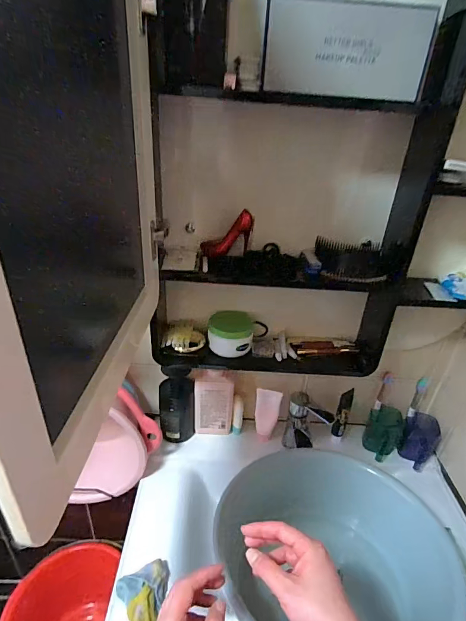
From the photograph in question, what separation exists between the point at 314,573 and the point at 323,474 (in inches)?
15.55

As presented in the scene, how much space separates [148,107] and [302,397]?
2.043 ft

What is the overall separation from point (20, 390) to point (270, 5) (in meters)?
0.601

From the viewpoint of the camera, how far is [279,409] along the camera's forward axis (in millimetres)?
876

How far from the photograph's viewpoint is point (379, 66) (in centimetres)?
58.3

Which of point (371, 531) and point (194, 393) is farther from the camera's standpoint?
point (194, 393)

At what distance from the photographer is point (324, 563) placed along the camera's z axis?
1.183 ft

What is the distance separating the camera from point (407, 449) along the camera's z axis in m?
0.873

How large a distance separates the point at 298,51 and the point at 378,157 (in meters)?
0.216

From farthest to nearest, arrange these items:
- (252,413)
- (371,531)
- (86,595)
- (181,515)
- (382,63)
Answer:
(86,595) > (252,413) > (181,515) > (371,531) > (382,63)

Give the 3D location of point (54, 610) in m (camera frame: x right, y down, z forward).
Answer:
(-0.580, 0.979, 1.160)

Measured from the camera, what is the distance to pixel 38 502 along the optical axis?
27.1 centimetres

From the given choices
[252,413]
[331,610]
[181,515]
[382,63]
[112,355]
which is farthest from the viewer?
[252,413]

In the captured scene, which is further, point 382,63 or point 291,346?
point 291,346

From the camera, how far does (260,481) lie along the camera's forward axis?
0.668m

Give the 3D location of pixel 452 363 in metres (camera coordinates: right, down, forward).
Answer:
(0.500, 0.122, 0.834)

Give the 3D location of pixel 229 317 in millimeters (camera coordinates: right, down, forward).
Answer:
(-6, 16, 751)

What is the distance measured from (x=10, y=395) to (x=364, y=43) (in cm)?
64.6

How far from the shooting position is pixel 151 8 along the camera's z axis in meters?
0.481

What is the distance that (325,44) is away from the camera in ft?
1.875

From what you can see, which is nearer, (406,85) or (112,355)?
(112,355)

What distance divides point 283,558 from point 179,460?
0.506 meters

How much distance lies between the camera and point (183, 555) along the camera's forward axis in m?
0.733
